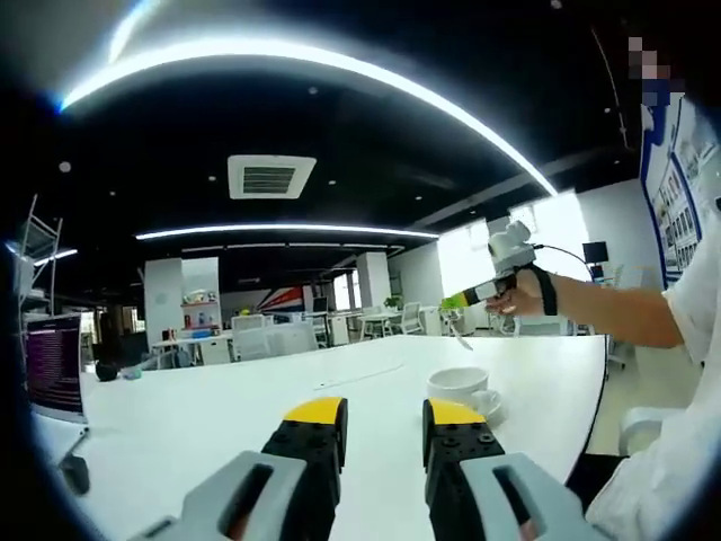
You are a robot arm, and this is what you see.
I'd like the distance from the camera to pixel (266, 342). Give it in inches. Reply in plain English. From the lens, pixel (266, 342) is about 45.9 inches away.
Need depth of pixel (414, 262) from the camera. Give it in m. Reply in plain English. Pixel (414, 262) sits 6.857 metres from the camera.
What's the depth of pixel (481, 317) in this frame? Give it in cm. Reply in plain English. Pixel (481, 317) sits 518.2 centimetres from the camera.
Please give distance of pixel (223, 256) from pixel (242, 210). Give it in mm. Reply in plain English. Straight-line distance, pixel (223, 256) to pixel (242, 210): 2475 millimetres.
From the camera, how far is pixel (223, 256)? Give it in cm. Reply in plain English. From the viewpoint of this photo, pixel (223, 256) is 491.2 centimetres away.
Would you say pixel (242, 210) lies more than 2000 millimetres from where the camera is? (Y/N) Y
